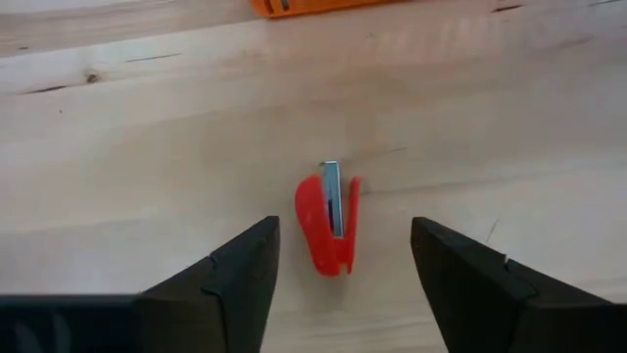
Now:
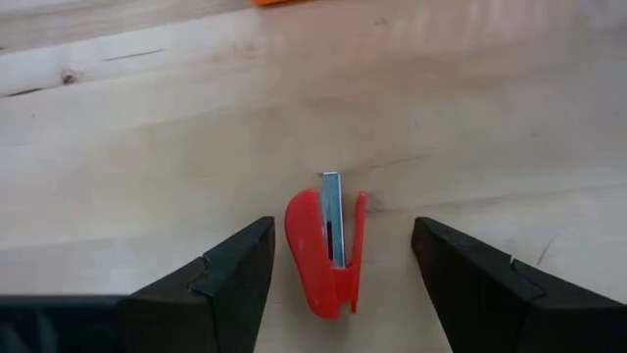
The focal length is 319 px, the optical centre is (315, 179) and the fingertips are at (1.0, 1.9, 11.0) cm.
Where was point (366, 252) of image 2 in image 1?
[359, 225]
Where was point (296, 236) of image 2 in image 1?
[304, 212]
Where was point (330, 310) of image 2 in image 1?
[332, 269]
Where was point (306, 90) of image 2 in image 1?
[306, 92]
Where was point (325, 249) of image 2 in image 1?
[327, 223]
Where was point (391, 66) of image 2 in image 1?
[378, 74]
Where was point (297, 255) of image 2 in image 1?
[306, 226]
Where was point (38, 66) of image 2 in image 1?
[62, 65]
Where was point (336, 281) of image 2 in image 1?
[336, 248]
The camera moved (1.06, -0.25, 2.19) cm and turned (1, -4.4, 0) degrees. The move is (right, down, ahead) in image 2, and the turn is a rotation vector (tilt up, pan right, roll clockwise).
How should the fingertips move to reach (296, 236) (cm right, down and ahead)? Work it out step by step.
In image 1: (304, 212)
Lens distortion: small
With the camera's turn undone = (304, 212) rotated by (-1, 4.4, 0) degrees = (329, 218)
Parallax in x = 329 - 296 = 33 px
Pixels from centre = 329 - 315 = 14 px
Depth = (focal length * move right - pixels from centre * move ahead) / parallax = (319 * 1.06 - 14 * 2.19) / 33 = (338.14 - 30.66) / 33 = 307.48 / 33 = 9.3 cm
Right of the camera = (x - centre x) * depth / focal length = (296 - 315) * 9.3 / 319 = -0.6 cm
Down from the camera = (y - centre y) * depth / focal length = (236 - 179) * 9.3 / 319 = 1.7 cm
Offset = (right, down, depth) - fingertips = (-0.6, 1.7, 9.3) - (1.0, 1.9, 11.0) = (-1.6, -0.2, -1.7) cm
Between the fingers? yes
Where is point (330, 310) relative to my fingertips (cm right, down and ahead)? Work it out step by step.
In image 1: (332, 269)
Lens distortion: small
With the camera's turn undone = (332, 269) rotated by (-1, 4.4, 0) degrees = (357, 276)
Parallax in y = 276 - 310 = -34 px
Pixels from centre = 276 - 179 = 97 px
Depth = (focal length * move down - pixels from centre * move ahead) / parallax = (319 * (-0.25) - 97 * 2.19) / (-34) = (-79.75 - 212.43) / (-34) = -292.18 / (-34) = 8.6 cm
Right of the camera = (x - centre x) * depth / focal length = (330 - 315) * 8.6 / 319 = 0.4 cm
Down from the camera = (y - centre y) * depth / focal length = (310 - 179) * 8.6 / 319 = 3.5 cm
Offset = (right, down, depth) - fingertips = (0.4, 3.5, 8.6) - (1.0, 1.9, 11.0) = (-0.6, 1.6, -2.4) cm
Between the fingers? maybe
